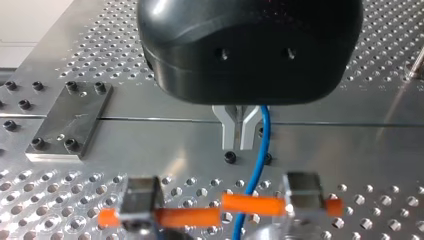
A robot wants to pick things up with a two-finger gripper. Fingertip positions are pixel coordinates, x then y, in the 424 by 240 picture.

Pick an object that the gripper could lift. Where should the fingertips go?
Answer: [[248, 157], [279, 158]]

